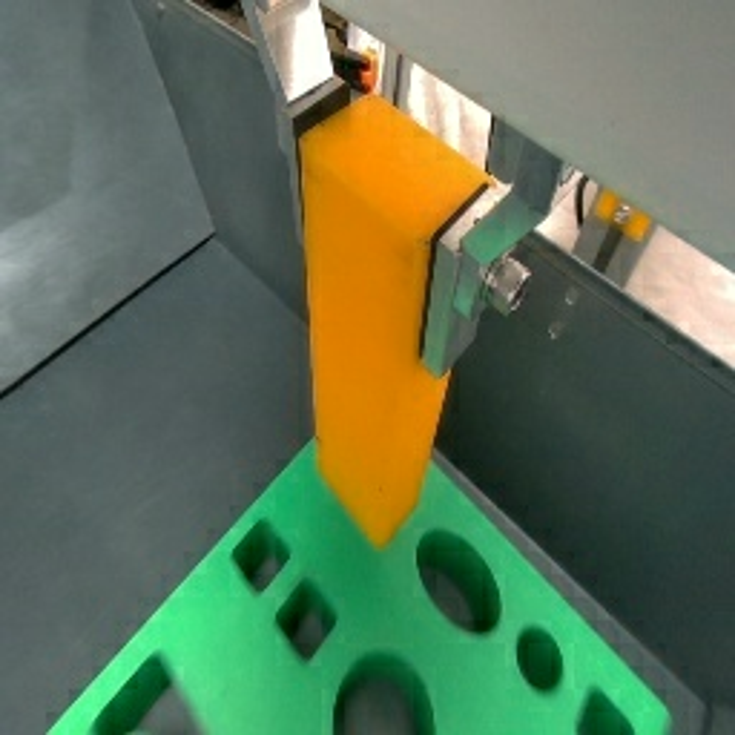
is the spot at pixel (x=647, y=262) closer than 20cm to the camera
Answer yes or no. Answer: No.
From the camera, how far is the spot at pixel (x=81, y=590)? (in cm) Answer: 29.4cm.
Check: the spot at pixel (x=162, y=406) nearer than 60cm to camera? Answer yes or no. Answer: Yes.
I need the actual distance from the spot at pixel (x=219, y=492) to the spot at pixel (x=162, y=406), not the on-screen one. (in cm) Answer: 8.0cm.
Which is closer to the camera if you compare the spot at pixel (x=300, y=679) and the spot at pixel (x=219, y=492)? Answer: The spot at pixel (x=300, y=679).
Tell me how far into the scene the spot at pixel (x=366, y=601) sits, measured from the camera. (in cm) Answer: 25.7cm.
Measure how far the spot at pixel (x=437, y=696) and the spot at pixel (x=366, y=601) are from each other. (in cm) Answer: 5.3cm.
